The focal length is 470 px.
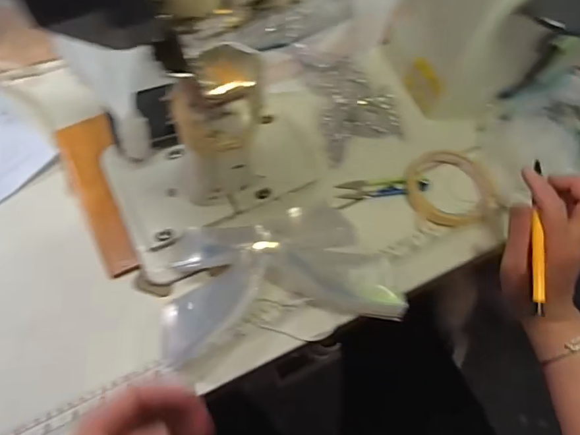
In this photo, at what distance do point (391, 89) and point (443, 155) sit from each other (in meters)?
0.11

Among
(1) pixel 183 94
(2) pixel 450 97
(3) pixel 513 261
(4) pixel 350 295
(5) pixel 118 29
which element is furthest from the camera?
(2) pixel 450 97

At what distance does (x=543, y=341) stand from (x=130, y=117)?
0.44 metres

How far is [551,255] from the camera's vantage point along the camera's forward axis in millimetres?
393

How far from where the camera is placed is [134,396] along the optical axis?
34.1 centimetres

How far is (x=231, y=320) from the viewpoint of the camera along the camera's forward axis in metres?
0.46

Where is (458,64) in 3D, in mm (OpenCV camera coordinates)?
(172, -157, 484)

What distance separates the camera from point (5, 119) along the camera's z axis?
1.896ft

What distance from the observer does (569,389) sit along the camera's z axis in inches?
15.65

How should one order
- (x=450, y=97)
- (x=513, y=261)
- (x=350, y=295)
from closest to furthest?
(x=513, y=261), (x=350, y=295), (x=450, y=97)

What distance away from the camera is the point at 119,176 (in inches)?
20.10

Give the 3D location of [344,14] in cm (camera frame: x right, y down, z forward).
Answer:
(6.7, -25.1, 58.3)

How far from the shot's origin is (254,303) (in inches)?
18.22

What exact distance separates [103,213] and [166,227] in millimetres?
74

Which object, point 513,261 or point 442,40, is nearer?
point 513,261

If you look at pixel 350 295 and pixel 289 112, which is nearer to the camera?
pixel 350 295

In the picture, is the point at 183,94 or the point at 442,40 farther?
the point at 442,40

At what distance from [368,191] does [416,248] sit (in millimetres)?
82

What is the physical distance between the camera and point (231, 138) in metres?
0.41

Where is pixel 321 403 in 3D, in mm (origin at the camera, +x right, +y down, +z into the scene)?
(69, 408, 1039)

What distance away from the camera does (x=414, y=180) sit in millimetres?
522

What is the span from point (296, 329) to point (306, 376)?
0.64 metres

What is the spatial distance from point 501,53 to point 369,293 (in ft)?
0.92
